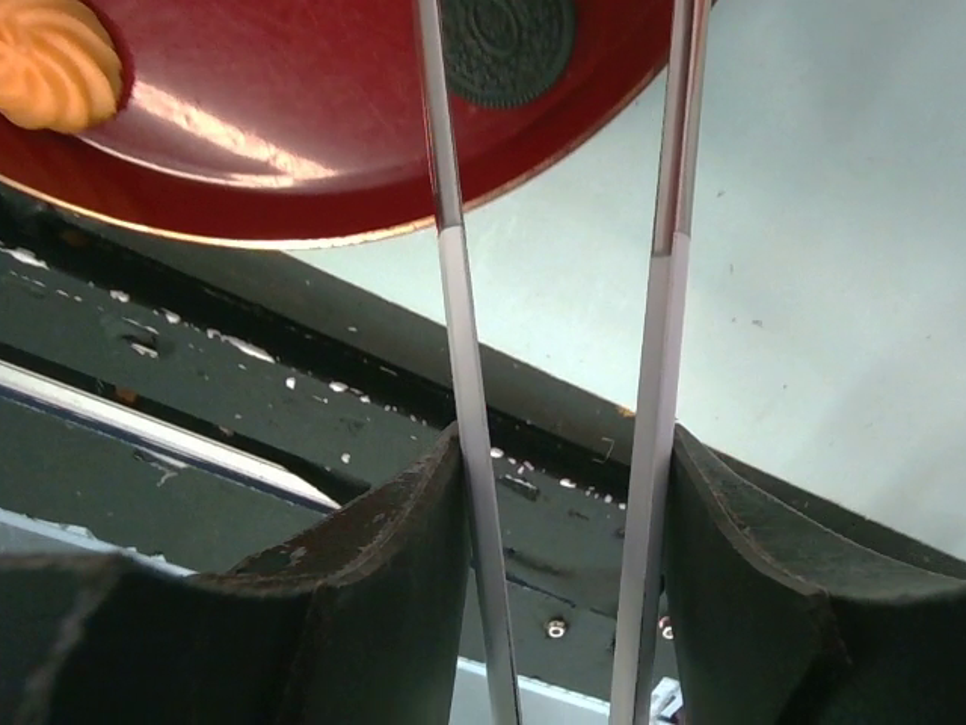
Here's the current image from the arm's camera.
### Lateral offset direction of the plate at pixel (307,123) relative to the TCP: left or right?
Left

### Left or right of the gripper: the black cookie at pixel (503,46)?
Left

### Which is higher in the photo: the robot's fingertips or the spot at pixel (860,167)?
The spot at pixel (860,167)

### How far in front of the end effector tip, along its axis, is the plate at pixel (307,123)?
0.104 m

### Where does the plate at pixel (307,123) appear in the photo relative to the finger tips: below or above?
Above

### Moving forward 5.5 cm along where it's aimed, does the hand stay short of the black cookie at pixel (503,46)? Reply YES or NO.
YES

